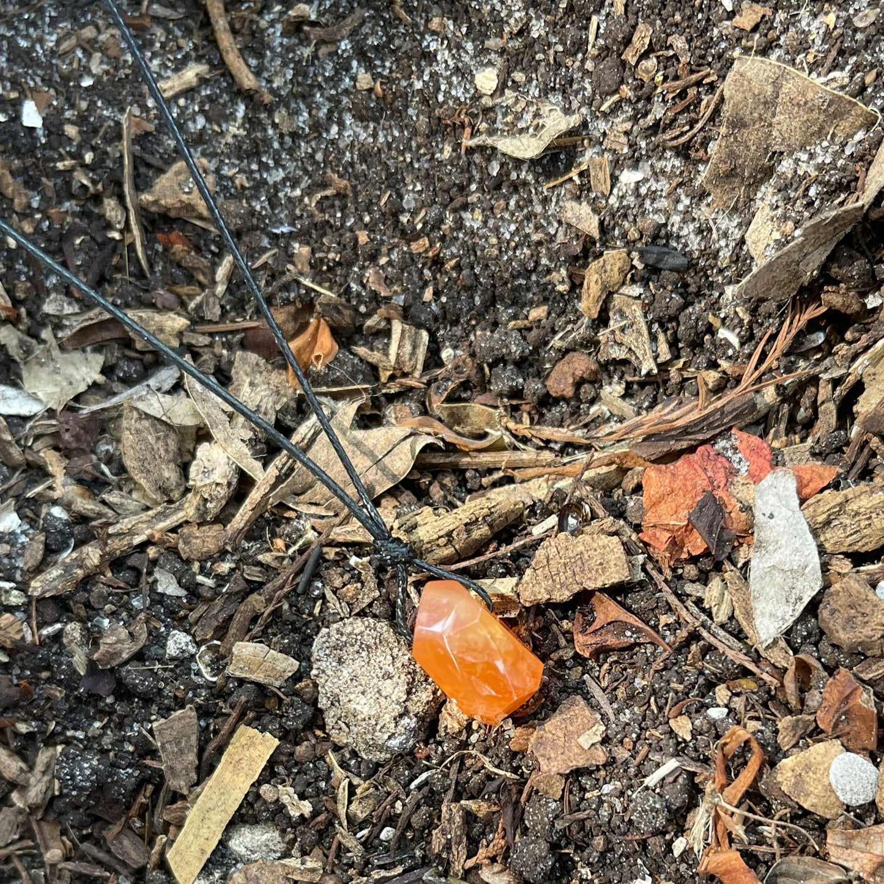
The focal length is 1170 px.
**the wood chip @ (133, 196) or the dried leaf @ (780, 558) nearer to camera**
The dried leaf is closer to the camera.

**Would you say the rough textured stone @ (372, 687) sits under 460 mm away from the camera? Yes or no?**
yes

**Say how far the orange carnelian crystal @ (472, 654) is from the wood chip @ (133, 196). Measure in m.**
0.108 m or so.

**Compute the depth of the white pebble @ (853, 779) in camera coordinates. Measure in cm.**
17.0 cm, roughly.

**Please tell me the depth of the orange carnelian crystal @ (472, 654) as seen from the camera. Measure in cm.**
About 18.6 cm.

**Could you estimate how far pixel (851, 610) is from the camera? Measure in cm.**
The camera is 17.7 cm from pixel (851, 610).

